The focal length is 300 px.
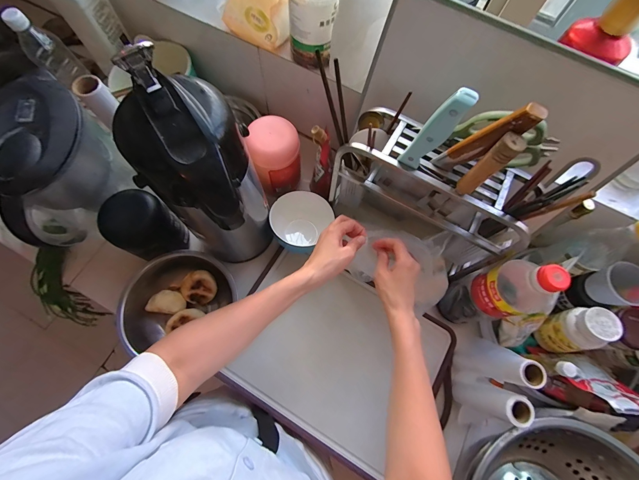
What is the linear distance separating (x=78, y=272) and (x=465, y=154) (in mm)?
736

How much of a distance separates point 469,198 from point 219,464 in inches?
16.00

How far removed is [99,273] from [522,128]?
2.524 feet

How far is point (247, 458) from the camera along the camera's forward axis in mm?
307

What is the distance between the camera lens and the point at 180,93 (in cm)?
32.0

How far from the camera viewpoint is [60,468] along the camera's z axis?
19.7 centimetres

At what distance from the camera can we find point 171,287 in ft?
1.924

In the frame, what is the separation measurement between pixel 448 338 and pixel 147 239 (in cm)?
57.7

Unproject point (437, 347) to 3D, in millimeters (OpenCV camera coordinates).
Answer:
(226, 205, 570)

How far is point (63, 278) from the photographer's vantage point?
0.601m

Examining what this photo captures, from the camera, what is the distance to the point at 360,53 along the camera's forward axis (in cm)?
49.6

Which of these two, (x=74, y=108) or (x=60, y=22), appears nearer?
(x=74, y=108)

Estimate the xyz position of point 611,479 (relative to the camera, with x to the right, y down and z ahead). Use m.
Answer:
(0.420, 0.344, 0.427)

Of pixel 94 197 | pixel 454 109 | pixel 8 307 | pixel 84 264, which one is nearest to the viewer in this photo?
pixel 454 109

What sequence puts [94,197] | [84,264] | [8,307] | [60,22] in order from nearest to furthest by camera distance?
1. [94,197]
2. [84,264]
3. [60,22]
4. [8,307]

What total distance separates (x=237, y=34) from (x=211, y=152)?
405 mm

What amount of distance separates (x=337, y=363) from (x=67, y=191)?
0.523 metres

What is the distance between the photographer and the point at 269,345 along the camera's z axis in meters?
0.558

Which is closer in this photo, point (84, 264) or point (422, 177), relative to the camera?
point (422, 177)

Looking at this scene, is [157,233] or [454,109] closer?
[454,109]

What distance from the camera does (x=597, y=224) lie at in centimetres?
49.4

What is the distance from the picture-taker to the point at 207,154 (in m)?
0.309

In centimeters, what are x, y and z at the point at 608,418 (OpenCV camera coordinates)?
(39.5, 24.4, 40.6)
